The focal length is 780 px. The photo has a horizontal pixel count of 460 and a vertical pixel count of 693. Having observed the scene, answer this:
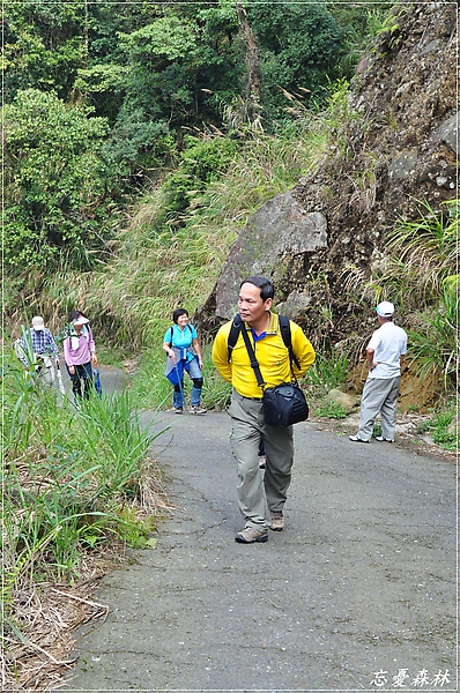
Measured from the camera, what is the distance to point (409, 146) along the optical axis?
36.6 ft

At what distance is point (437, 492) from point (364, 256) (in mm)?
5361

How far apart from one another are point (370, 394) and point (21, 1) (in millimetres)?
20361

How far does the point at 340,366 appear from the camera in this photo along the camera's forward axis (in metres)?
11.2

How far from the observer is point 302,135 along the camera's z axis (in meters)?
17.6

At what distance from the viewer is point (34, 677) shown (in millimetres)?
3568

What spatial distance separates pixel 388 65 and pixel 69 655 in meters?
10.8

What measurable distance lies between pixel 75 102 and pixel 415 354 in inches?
716

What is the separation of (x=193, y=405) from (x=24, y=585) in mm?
7626

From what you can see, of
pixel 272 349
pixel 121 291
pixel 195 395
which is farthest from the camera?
pixel 121 291

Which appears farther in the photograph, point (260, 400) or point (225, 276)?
point (225, 276)

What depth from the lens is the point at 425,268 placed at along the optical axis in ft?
34.0

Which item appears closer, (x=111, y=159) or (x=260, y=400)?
(x=260, y=400)

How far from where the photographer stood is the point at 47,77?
24766 mm

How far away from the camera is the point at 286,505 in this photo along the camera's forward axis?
20.8 ft

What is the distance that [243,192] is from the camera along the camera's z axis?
17.6 m

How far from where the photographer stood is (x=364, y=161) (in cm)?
1205

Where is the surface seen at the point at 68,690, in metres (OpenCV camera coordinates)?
(-0.72, 1.54, 3.51)

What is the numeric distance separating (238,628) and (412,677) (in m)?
0.91

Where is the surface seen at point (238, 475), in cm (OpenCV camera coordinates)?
(6, 88, 537)

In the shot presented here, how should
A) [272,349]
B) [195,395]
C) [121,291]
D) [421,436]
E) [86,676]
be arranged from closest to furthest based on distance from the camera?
1. [86,676]
2. [272,349]
3. [421,436]
4. [195,395]
5. [121,291]

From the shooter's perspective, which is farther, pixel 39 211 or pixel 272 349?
pixel 39 211

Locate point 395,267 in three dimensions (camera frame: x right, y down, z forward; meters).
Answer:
(2.28, -1.09, 10.80)
